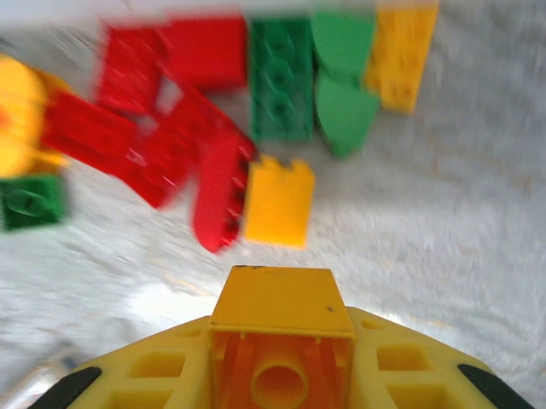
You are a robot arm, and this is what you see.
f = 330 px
**The green brick near (281, 42) length?
A: 6.0 cm
B: 2.8 cm**
A

**What's the distance from my viewpoint to the orange-yellow studded plastic brick near (395, 68)?
A: 8.2 cm
B: 12.1 cm
C: 17.7 cm
D: 5.6 cm**
C

**Test: the green brick near (281, 42) width greater than 7 cm?
A: No
B: Yes**
A

